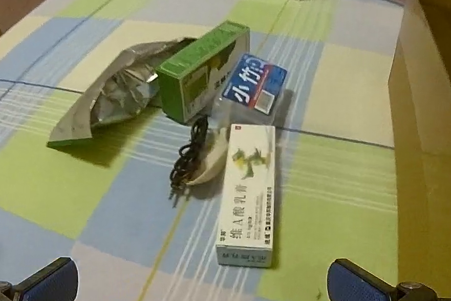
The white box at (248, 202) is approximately 3.8 cm in width.
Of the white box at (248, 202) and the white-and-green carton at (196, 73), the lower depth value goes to the white box.
